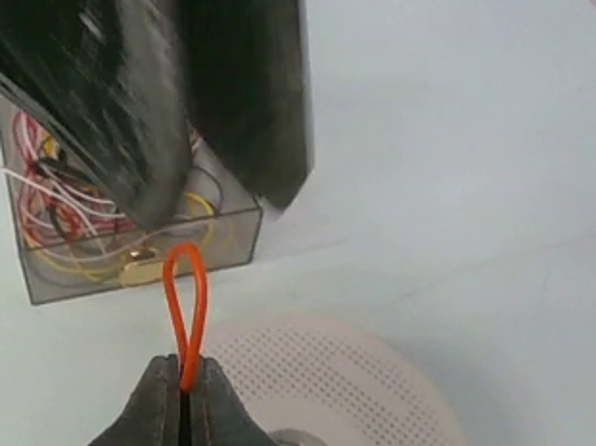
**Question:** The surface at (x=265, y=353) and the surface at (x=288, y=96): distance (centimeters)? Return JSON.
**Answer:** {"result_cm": 31.5}

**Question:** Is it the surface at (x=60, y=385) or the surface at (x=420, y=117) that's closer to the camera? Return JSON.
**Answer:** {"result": "surface at (x=60, y=385)"}

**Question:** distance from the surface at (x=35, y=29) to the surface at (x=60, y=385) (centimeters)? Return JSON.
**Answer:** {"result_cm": 38.2}

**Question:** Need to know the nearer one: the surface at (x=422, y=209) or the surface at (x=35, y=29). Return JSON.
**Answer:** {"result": "surface at (x=35, y=29)"}

